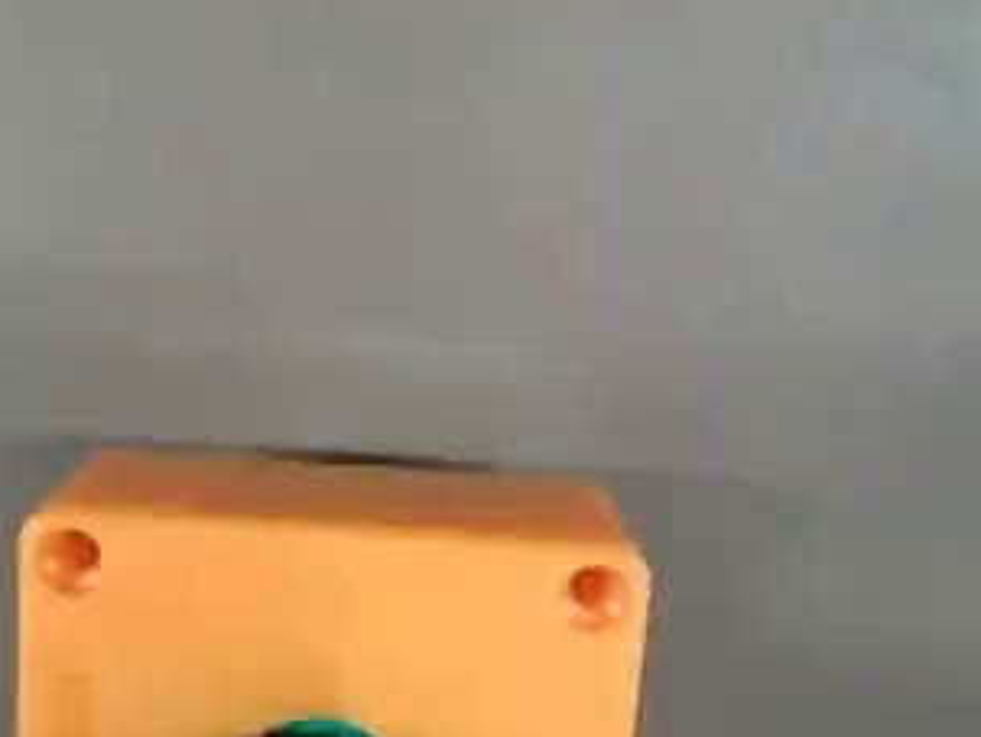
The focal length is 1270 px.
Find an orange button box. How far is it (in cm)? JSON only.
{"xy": [326, 634], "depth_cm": 16.7}
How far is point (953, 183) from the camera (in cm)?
22.2
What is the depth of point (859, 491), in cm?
23.0
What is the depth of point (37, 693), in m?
0.169
